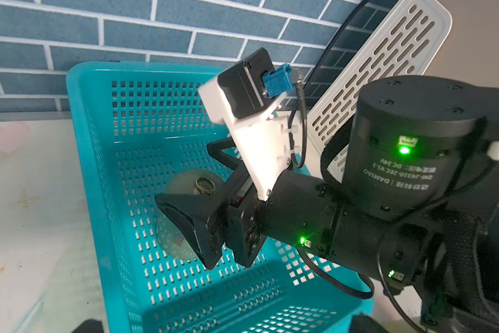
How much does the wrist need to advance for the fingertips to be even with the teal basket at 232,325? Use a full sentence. Along the gripper's pointing direction, the teal basket at 232,325 lies ahead of the fingertips by 5.5 in.
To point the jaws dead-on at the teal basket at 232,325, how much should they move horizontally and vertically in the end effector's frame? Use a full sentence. In the gripper frame, pointing the fingers straight at the teal basket at 232,325 calls for a shift of 0.3 in to the right and 8.1 in down.
